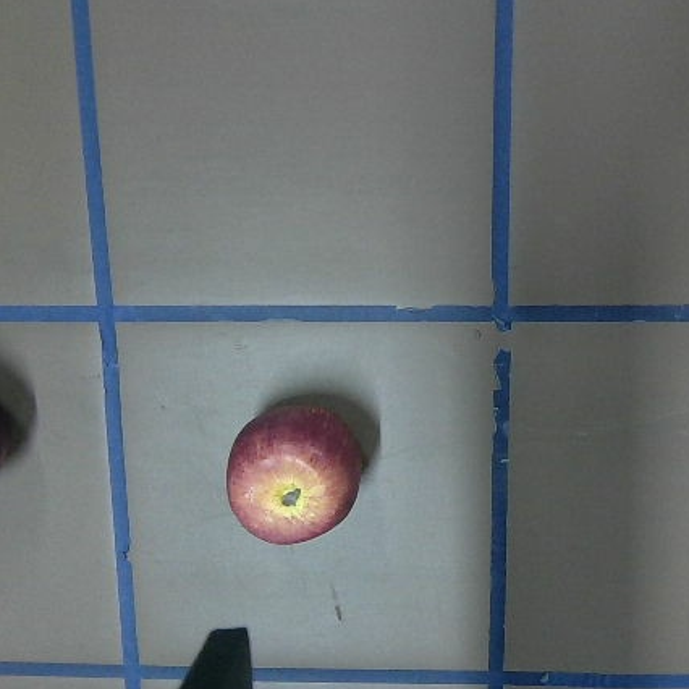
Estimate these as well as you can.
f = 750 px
Side offset from my fingertips to the red apple in millimetres?
About 79 millimeters left.
What is the projected distance from the fingertips to the red apple along the approach direction in millimetres?
The red apple: 238 millimeters.
